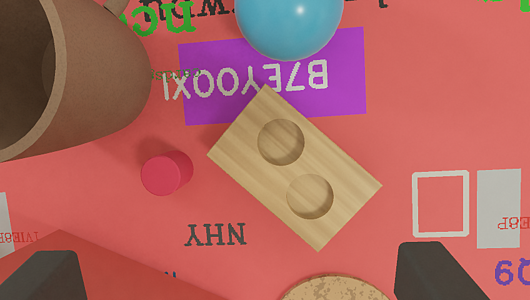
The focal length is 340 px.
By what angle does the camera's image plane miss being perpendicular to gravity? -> 9°
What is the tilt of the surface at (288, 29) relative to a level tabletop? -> 36°
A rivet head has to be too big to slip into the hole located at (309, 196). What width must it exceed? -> 2.7 cm
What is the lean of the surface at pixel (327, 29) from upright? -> 26°
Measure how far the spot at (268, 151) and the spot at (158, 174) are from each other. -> 6.6 cm
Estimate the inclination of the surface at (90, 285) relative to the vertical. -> 0°
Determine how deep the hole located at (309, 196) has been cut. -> 0.6 cm
